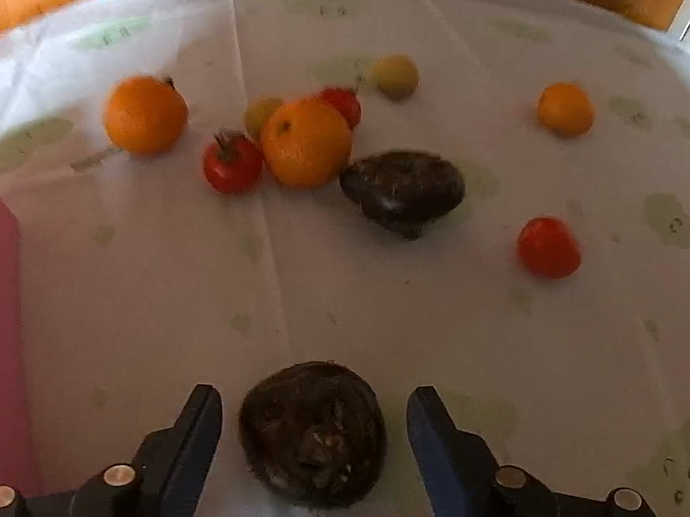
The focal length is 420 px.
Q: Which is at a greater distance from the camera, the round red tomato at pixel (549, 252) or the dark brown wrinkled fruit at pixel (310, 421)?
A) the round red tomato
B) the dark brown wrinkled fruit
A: A
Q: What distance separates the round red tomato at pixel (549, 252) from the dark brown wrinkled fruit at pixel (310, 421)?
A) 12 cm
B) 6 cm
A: A
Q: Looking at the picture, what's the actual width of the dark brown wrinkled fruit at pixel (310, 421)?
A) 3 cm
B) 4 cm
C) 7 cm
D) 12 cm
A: B
